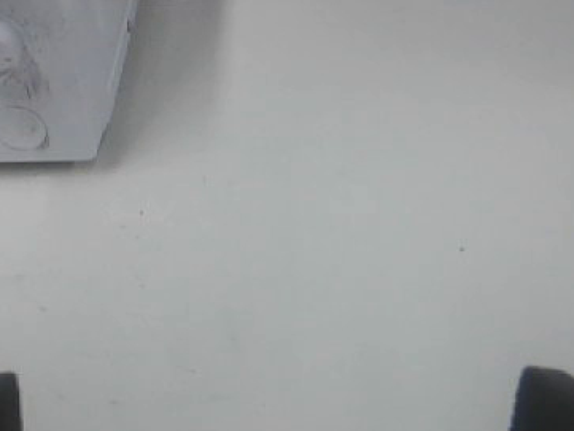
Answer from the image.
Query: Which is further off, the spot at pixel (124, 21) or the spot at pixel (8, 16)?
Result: The spot at pixel (124, 21).
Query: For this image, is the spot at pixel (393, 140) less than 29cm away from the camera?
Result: Nope.
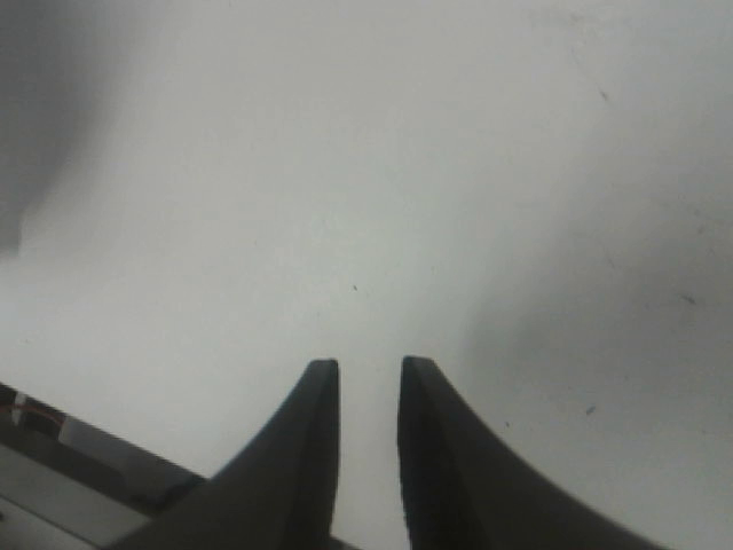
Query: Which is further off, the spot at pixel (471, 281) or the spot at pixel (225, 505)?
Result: The spot at pixel (471, 281).
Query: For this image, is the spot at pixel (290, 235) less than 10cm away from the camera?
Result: Nope.
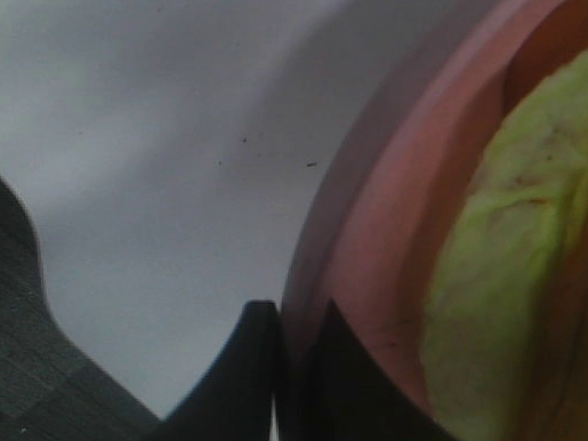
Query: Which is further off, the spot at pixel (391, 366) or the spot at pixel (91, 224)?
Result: The spot at pixel (91, 224).
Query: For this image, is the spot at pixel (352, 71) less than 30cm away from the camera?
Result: Yep.
